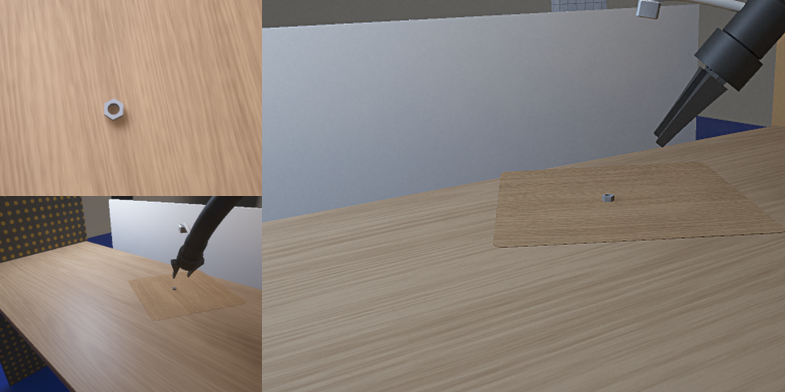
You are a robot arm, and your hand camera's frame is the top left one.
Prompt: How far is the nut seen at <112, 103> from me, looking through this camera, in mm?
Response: 260

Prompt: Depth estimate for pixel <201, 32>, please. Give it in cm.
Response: 28.5

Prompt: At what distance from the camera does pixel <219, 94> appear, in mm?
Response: 270

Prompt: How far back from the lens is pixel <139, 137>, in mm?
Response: 259

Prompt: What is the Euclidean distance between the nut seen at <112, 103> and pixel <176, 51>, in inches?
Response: 3.0

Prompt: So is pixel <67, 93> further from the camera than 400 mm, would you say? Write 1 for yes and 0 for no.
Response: 0

